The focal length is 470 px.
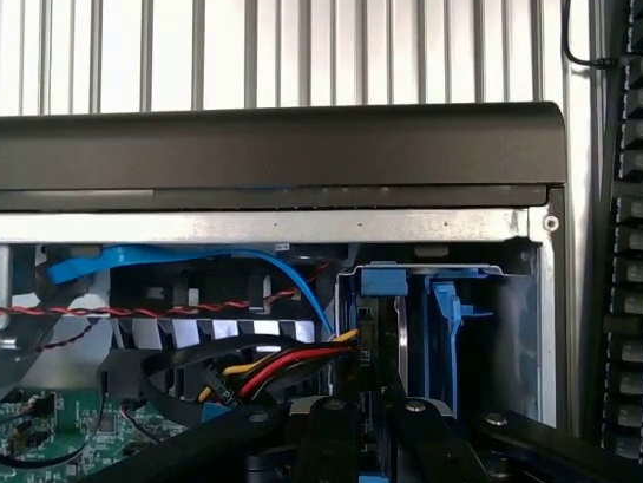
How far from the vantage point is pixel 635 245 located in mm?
276

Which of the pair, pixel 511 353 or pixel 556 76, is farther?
pixel 556 76

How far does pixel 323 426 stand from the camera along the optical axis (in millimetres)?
95

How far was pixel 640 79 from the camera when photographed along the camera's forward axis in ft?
0.928

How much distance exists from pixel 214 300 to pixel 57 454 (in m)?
0.203

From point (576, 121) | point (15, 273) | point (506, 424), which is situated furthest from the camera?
point (576, 121)

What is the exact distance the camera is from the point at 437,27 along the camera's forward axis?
332 mm

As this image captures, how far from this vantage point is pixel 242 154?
0.159m

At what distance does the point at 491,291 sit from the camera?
0.653 feet

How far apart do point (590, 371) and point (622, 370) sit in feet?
0.077

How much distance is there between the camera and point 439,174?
152 mm

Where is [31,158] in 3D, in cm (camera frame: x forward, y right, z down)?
(16.7, -10.4, -3.0)

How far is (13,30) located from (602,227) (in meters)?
0.455

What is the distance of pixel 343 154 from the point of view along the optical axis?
156mm

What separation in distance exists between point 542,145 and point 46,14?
1.246 ft

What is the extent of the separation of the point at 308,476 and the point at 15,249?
0.518 feet

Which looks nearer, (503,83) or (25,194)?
(25,194)

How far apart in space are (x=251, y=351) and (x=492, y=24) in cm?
28.0

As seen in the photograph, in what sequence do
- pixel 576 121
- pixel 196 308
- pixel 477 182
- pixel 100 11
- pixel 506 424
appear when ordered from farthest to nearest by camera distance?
pixel 100 11 → pixel 576 121 → pixel 196 308 → pixel 477 182 → pixel 506 424

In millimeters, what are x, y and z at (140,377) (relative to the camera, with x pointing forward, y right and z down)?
(226, -88, 66)

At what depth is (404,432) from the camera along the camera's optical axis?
0.094 meters

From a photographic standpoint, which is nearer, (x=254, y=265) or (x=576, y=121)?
(x=254, y=265)

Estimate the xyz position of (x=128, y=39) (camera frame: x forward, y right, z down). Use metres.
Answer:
(0.351, -0.146, -0.152)
